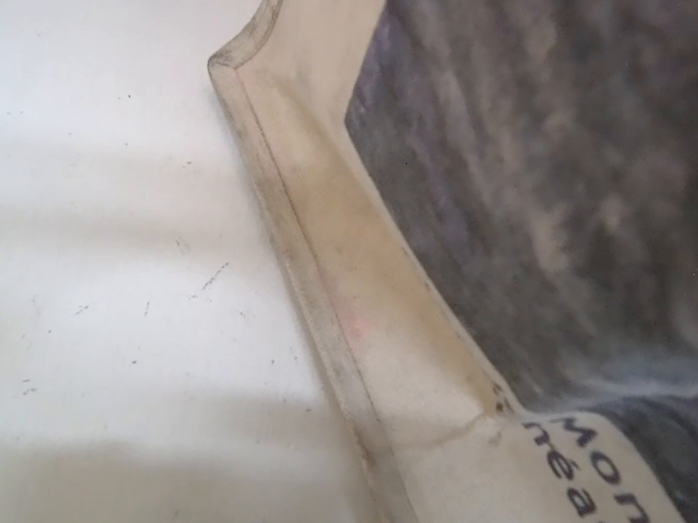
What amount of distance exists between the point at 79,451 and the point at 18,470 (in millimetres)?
16

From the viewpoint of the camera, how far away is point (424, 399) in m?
0.17

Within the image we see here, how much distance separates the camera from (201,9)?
0.27 meters

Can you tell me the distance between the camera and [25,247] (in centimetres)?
16.4

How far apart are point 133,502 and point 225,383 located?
0.137 feet

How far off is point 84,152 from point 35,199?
0.093ft

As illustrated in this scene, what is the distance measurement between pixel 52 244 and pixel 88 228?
1.3 cm

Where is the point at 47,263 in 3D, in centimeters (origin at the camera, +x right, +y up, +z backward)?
(-10.6, -0.1, -16.3)

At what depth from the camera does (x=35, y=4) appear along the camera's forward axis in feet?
0.79

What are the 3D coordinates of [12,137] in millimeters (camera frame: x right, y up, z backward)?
(-137, 47, -190)

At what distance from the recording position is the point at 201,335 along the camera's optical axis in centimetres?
16.2

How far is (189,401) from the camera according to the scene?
149 millimetres

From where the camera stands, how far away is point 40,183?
0.18 m

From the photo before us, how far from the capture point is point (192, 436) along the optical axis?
144 mm

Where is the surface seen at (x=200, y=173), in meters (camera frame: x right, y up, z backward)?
(-0.062, 0.034, -0.201)

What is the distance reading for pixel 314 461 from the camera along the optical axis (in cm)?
14.8
